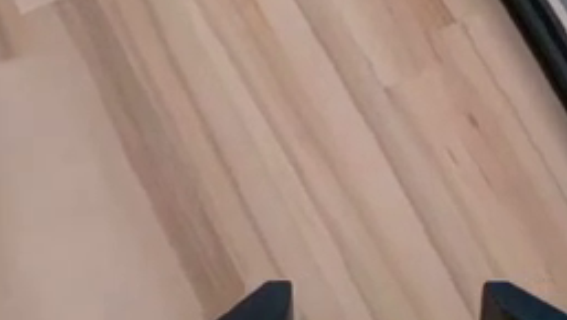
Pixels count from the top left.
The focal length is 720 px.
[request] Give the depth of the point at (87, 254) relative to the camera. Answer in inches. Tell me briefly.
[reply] About 16.8 inches.
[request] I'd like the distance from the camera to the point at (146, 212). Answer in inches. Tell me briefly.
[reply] Looks like 17.1 inches.
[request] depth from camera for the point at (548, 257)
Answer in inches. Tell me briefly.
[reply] Approximately 17.9 inches.
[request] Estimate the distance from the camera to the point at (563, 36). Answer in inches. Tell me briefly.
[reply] Close to 18.8 inches.
